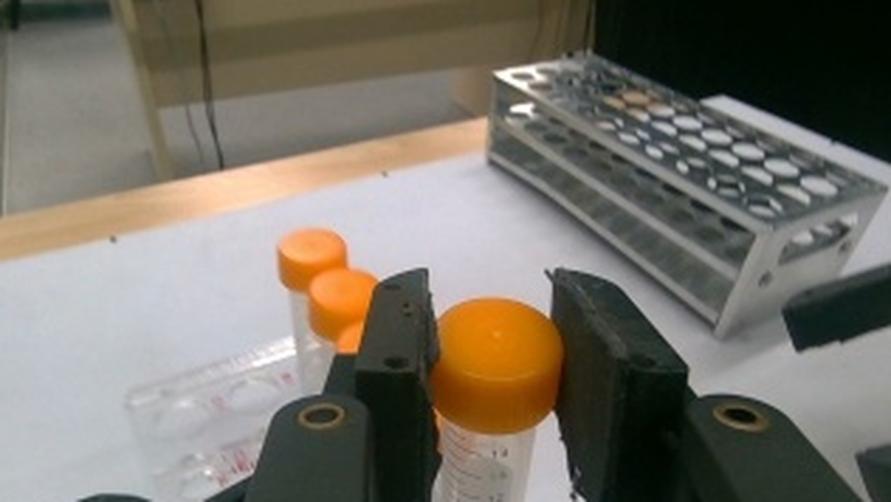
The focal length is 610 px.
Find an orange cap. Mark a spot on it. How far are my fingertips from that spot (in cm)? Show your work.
Where the fingertips would meet: pixel (483, 324), depth: about 11.2 cm
Orange cap: pixel (311, 249), depth: about 18.2 cm
Ahead = object depth - fingertip depth = 18.2 - 11.2 = 7.0 cm
Right of the fingertips: about -4.5 cm
Down from the fingertips: about -2.1 cm
Straight-line distance = sqrt(ahead^2 + right^2 + down^2) = sqrt(7.0^2 + (-4.5)^2 + (-2.1)^2) = 8.6 cm
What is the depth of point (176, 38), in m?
1.377
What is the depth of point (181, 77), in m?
1.436
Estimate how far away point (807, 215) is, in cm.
30.4
